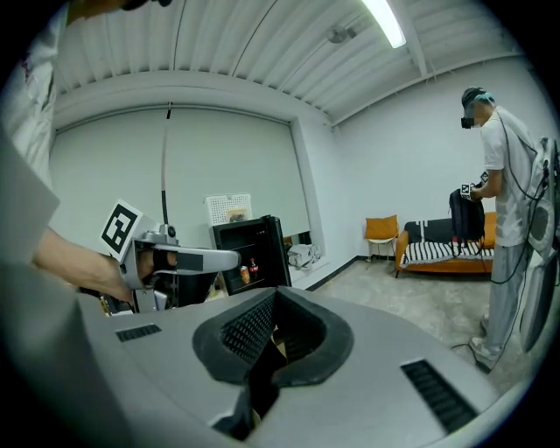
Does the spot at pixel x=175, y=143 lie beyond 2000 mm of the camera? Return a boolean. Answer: false
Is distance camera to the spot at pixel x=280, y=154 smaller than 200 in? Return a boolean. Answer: true
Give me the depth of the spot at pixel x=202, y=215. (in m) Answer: ~1.218 m
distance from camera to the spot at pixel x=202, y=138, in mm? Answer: ~1265 mm
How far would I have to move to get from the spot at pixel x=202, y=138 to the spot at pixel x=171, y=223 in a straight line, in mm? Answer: ~1006 mm
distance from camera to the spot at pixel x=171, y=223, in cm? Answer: ~105.6 cm
